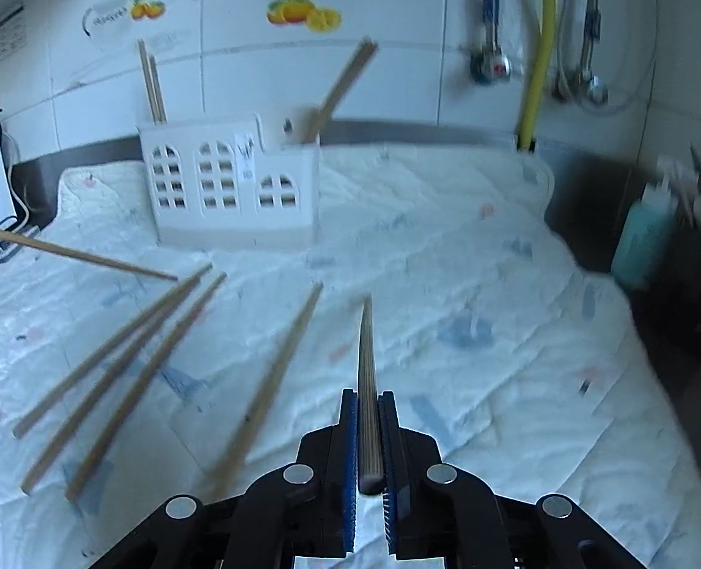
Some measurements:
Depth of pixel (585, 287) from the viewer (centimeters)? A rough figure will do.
31 cm

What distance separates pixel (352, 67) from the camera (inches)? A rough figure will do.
11 in

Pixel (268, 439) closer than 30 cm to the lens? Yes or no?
Yes

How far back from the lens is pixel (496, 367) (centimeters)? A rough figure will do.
24 cm

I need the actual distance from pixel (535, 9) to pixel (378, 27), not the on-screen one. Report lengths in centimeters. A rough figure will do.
21 cm

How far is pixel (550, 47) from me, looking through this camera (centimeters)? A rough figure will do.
36 cm

